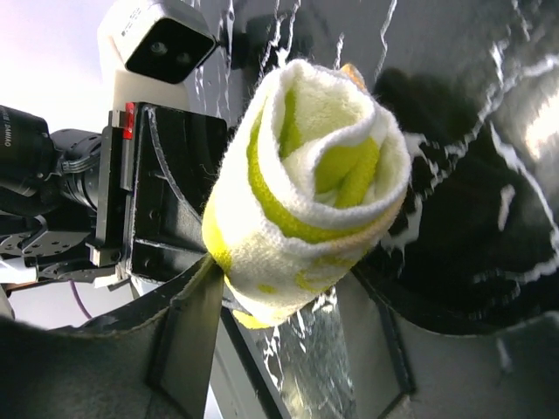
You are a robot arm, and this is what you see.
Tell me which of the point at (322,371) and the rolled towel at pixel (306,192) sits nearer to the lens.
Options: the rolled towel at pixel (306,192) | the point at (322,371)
the rolled towel at pixel (306,192)
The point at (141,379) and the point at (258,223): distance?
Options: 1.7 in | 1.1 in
1.7 in
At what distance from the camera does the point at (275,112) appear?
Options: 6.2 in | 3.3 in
3.3 in
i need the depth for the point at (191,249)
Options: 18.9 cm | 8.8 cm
18.9 cm
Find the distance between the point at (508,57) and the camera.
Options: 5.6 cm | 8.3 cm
8.3 cm
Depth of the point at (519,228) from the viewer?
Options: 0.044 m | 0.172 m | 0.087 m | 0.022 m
0.087 m
